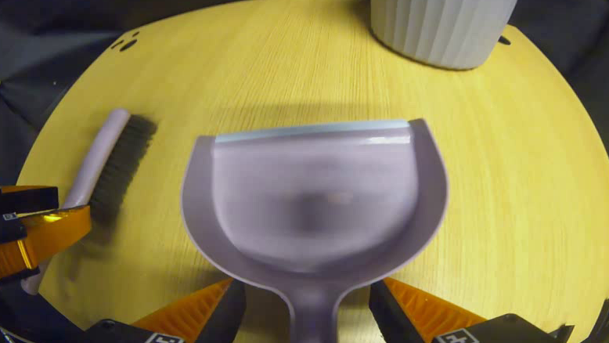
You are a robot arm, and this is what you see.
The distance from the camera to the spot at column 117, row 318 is 6.1 in.
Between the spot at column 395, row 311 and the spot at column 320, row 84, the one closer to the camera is the spot at column 395, row 311.
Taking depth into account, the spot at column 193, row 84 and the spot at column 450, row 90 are 11.8 in apart.
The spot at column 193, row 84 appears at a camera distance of 10.6 in.
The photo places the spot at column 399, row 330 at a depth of 3.4 in.
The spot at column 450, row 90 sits 9.0 in from the camera.
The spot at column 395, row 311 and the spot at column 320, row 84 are 9.3 in apart.
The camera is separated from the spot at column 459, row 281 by 5.9 in.
